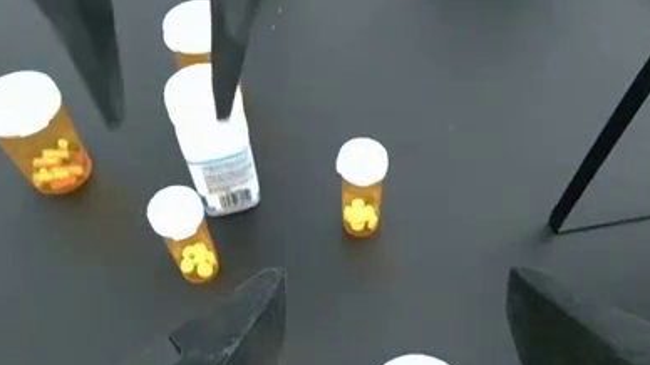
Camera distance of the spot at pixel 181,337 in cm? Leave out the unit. 7.4
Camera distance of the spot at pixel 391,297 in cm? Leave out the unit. 30.5
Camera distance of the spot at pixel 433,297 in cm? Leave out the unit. 30.4
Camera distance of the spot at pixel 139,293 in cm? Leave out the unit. 31.0
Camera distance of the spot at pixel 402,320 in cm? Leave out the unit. 29.7
